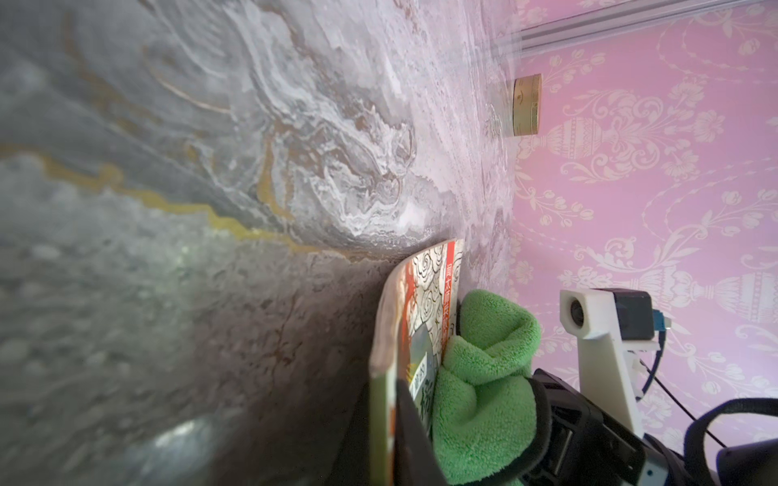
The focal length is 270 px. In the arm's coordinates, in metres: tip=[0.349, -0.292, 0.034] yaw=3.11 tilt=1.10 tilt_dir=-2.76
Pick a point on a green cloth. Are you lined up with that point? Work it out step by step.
Green cloth: at (484, 419)
Spot straight below the gripper: (342, 376)
Error right in the image ~ 0.080 m
Error up in the image ~ -0.055 m
Image right, in the arm's axes = (cos(yaw), sin(yaw)) = (cos(3.11), sin(3.11)) = (-1.000, 0.032)
Image up, in the arm's axes = (-sin(yaw), cos(yaw)) = (-0.032, -1.000)
Move = error right * image right + error up * image up = 0.080 * (-1.000, 0.032) + (-0.055) * (-0.032, -1.000) = (-0.078, 0.058) m
New position = tip + move = (0.349, -0.292) + (-0.078, 0.058) = (0.271, -0.234) m
Distance to move = sqrt((-0.078)**2 + 0.058**2) = 0.097 m
Lined up (within 0.02 m)? 0.097 >= 0.02, so no
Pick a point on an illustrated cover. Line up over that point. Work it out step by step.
Illustrated cover: at (417, 306)
Spot straight below the gripper: (342, 376)
Error right in the image ~ 0.049 m
Error up in the image ~ 0.014 m
Image right, in the arm's axes = (cos(yaw), sin(yaw)) = (cos(3.11), sin(3.11)) = (-1.000, 0.032)
Image up, in the arm's axes = (-sin(yaw), cos(yaw)) = (-0.032, -1.000)
Move = error right * image right + error up * image up = 0.049 * (-1.000, 0.032) + 0.014 * (-0.032, -1.000) = (-0.049, -0.012) m
New position = tip + move = (0.349, -0.292) + (-0.049, -0.012) = (0.300, -0.304) m
Distance to move = sqrt((-0.049)**2 + (-0.012)**2) = 0.050 m
Lined up already (within 0.02 m)? 0.050 >= 0.02, so no
